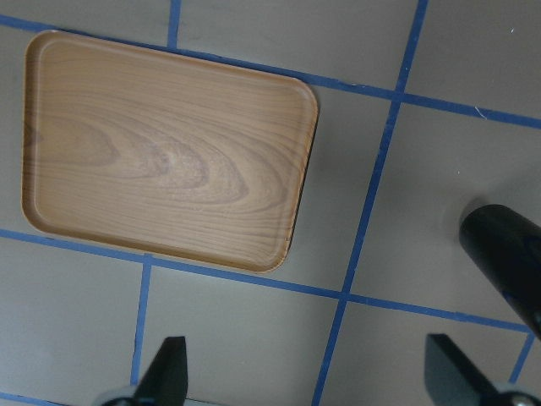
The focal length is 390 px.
The depth gap between the point at (486, 142) and the farther point at (505, 346) is 2.6 in.
The depth gap between the point at (198, 15) and the farther point at (6, 331) is 4.3 in.
